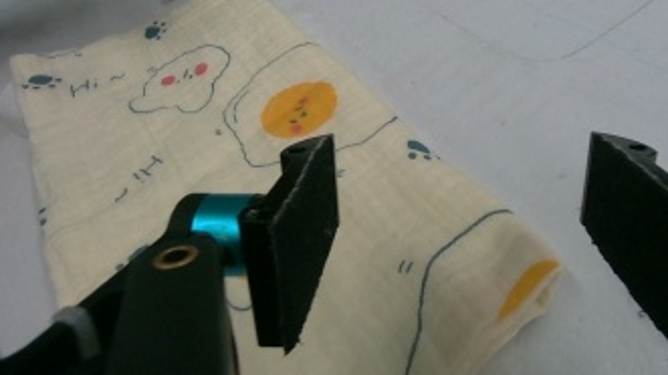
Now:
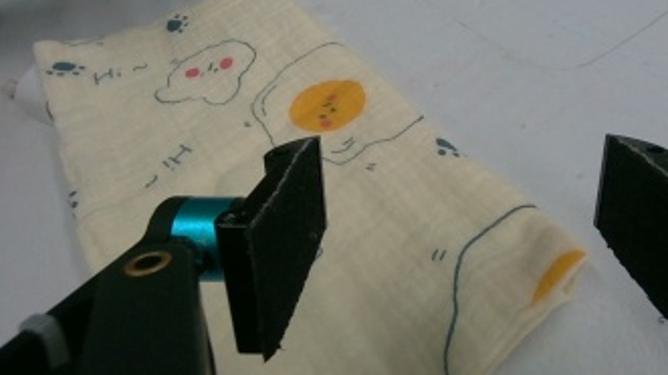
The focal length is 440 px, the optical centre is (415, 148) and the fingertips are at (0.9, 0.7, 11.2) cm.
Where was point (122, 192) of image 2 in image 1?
[91, 207]
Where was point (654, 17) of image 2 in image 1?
out of view
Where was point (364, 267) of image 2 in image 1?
[329, 281]
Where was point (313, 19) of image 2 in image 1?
[289, 19]
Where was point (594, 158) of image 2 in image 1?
[578, 155]
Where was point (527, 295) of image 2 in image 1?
[495, 310]
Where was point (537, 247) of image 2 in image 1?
[508, 256]
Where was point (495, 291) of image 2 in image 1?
[462, 305]
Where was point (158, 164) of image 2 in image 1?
[129, 177]
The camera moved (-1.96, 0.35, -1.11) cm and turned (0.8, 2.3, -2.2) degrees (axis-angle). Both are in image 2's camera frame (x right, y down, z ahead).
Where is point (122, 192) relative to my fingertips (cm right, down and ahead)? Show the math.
In image 1: (91, 207)
Lens distortion: small
Corrected for the turn = (91, 207) rotated by (-0.8, -2.3, 2.2) degrees = (60, 202)
Disparity in x = 60 - 122 = -62 px
Pixels from centre = 60 - 415 = -355 px
Depth = (focal length · move right - pixels from centre · move ahead) / disparity = (440 · (-1.96) - (-355) · (-1.11)) / (-62) = (-862.4 - 394.05) / (-62) = -1256.45 / (-62) = 20.3 cm
Right of the camera ≈ -13.7 cm
Down from the camera ≈ 2.1 cm
Offset = (right, down, depth) - fingertips = (-13.7, 2.1, 20.3) - (0.9, 0.7, 11.2) = (-14.6, 1.4, 9.1) cm
Between the fingers? no
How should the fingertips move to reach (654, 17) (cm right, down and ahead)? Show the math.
In image 1: out of view, so can't triangulate
Depth ≈ 23.4 cm
Right of the camera ≈ 12.9 cm
Down from the camera ≈ -7.1 cm
Offset = (right, down, depth) - fingertips = (12.9, -7.1, 23.4) - (0.9, 0.7, 11.2) = (12.0, -7.8, 12.2) cm
Between the fingers? no
